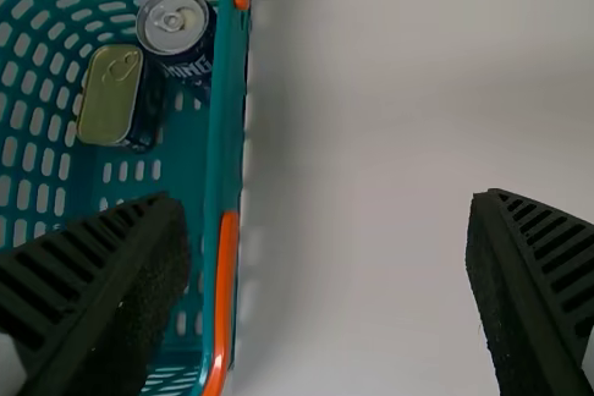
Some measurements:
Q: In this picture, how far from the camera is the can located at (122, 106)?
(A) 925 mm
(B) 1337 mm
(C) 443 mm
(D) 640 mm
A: C
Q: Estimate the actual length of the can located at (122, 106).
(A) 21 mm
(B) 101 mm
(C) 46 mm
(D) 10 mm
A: B
